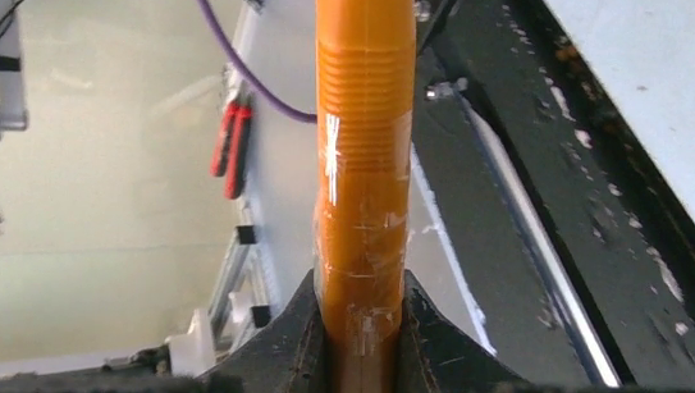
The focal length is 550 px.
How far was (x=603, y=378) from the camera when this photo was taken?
24.6cm

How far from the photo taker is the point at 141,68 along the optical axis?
1.193m

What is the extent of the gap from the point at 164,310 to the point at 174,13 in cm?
99.2

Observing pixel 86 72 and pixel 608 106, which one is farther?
pixel 86 72

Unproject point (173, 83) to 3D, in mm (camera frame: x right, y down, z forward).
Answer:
(-385, -249, 1241)

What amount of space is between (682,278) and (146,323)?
178.2cm

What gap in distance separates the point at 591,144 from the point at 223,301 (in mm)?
741

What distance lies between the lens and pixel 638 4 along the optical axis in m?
0.234

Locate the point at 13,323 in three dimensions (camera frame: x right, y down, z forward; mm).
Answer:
(-965, 367, 1602)

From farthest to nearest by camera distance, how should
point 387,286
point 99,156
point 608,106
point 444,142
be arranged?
point 99,156 > point 444,142 > point 608,106 > point 387,286

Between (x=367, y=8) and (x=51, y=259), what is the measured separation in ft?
5.331

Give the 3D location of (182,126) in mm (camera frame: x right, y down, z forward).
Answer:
(-389, -166, 1319)

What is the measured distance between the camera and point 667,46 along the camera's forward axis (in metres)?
0.222

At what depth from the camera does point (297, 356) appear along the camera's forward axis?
86mm

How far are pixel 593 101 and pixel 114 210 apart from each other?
4.547 ft

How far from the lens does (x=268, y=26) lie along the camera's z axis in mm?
715

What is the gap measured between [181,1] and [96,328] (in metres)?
1.100

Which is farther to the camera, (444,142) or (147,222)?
(147,222)

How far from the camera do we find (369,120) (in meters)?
0.091

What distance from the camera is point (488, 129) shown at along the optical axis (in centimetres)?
32.0

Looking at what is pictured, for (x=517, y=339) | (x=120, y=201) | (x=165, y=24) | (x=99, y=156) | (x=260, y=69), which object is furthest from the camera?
(x=120, y=201)

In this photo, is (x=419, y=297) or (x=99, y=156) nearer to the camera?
(x=419, y=297)

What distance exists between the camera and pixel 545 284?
0.277 metres
